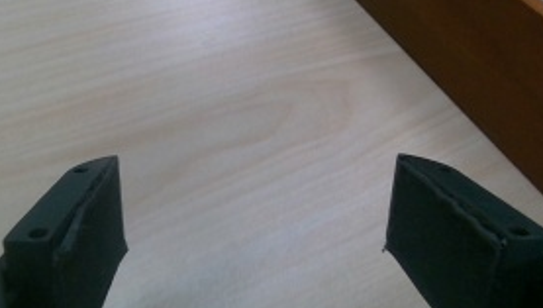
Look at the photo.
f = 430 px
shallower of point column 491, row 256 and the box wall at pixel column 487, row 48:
point column 491, row 256
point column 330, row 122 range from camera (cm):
18.2
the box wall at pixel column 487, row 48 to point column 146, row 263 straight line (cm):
14.9
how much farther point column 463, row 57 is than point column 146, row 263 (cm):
4.7
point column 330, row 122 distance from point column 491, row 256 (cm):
11.5
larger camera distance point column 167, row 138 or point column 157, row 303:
point column 167, row 138
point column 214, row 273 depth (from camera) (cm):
13.9
